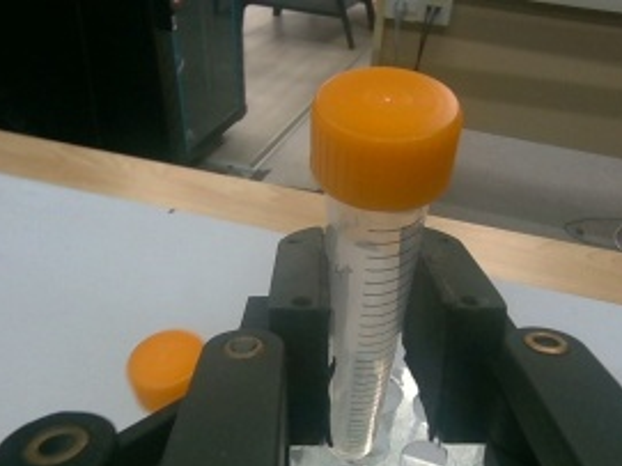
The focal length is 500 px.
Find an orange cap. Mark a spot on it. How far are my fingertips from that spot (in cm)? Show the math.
Where the fingertips would meet: at (369, 304), depth ≈ 11.2 cm
Orange cap: at (386, 113), depth ≈ 5.7 cm
Ahead = object depth - fingertip depth = 5.7 - 11.2 = -5.5 cm
Right of the fingertips ≈ -0.2 cm
Down from the fingertips ≈ -2.5 cm
Total distance = √(ahead² + right² + down²) = √((-5.5)² + (-0.2)² + (-2.5)²) = 6.0 cm
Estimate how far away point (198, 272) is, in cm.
35.0
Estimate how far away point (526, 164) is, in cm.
204.7
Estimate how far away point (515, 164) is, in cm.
204.1
